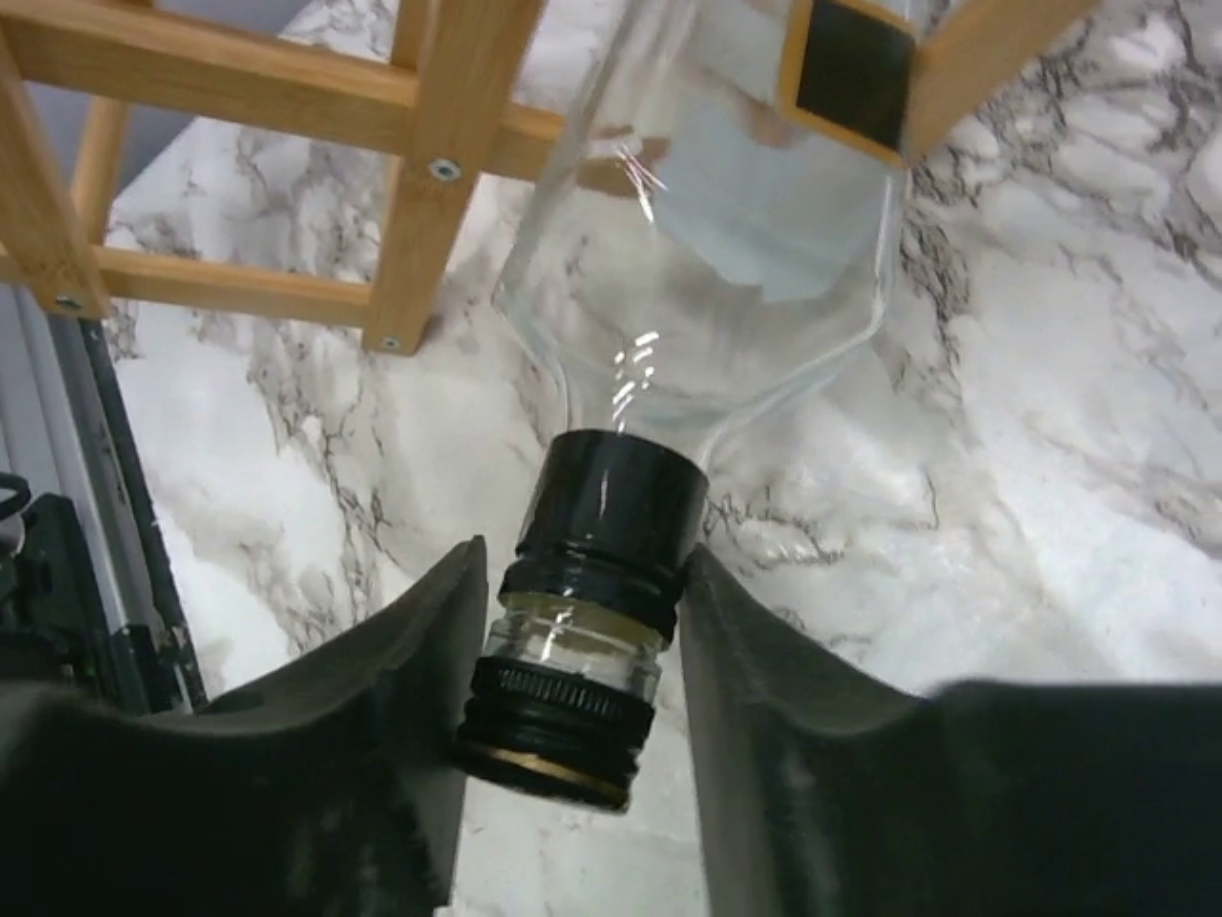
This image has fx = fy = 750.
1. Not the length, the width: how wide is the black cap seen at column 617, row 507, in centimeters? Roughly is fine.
about 3 centimeters
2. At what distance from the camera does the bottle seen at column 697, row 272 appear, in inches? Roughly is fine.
about 5 inches
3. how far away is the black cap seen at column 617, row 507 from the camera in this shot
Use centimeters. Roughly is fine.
about 13 centimeters
